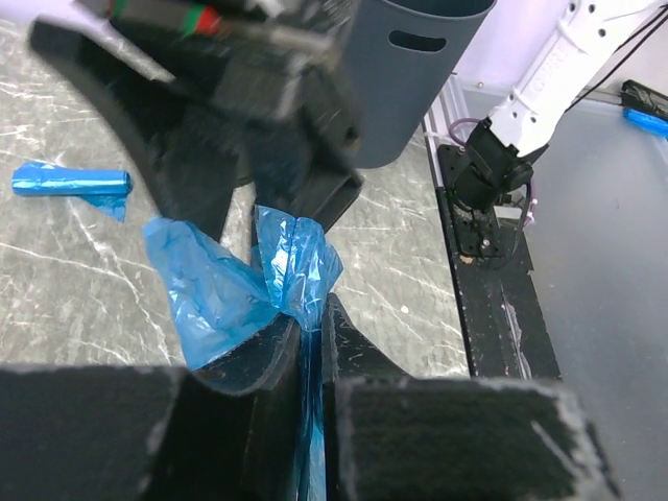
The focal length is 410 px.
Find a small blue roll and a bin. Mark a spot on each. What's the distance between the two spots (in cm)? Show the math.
Small blue roll: pixel (36, 177), depth ≈ 46.2 cm
Bin: pixel (404, 47), depth ≈ 42.1 cm
Difference in the image plane ≈ 43.3 cm
Depth difference = 46.2 - 42.1 = 4.1 cm
Straight-line distance = √(difference in the image plane² + depth difference²) = √(43.3² + 4.1²) = 43.5 cm
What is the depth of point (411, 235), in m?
0.565
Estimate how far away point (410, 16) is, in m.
0.388
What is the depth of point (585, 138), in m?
0.756
